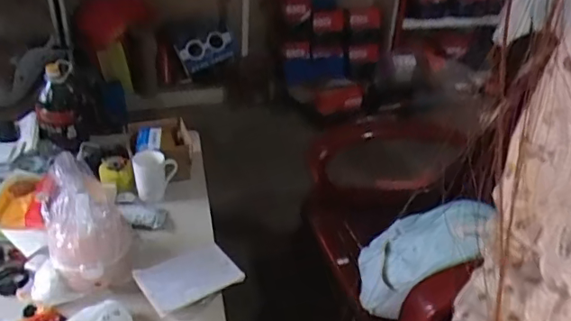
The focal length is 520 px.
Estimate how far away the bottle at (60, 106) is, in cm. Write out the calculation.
Edges: (54, 61), (73, 152)
Real span: about 24.0 cm
Apparent span = sqrt((73 - 54)^2 + (152 - 61)^2) = 93 px
Depth = focal length * real span / apparent span = 520 * 24.0 / 93 = 134.2 cm
